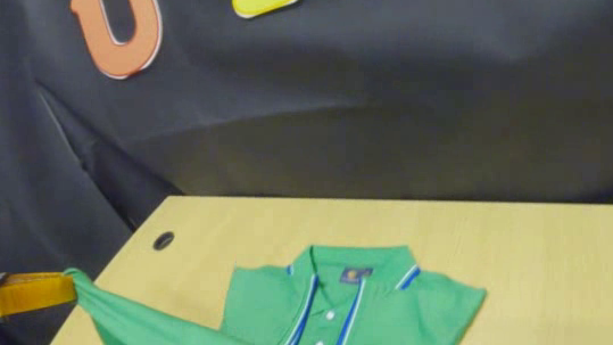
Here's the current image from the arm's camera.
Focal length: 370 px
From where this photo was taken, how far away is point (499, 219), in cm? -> about 42.7 cm
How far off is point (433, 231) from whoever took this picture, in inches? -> about 17.9 in
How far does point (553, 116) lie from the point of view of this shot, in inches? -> about 13.3 in
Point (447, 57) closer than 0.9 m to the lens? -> yep
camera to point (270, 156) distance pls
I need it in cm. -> about 60.4 cm
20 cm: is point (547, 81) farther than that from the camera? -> yep
